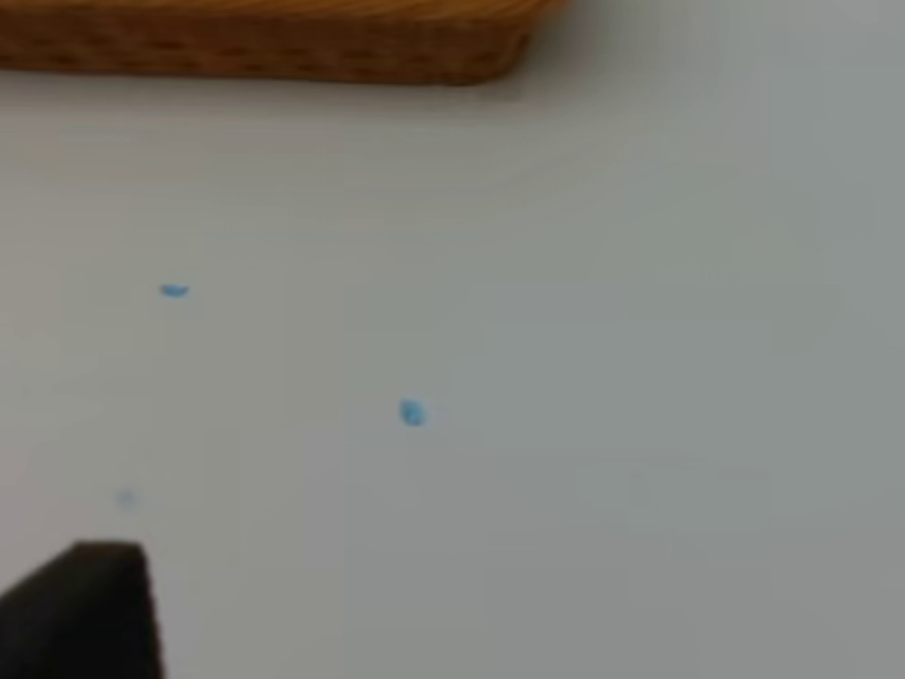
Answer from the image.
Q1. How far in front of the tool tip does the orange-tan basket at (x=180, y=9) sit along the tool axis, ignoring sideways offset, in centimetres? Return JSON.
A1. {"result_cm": 38.4}

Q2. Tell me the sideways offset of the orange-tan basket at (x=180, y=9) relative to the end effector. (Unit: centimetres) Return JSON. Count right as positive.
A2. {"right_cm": -16.5}

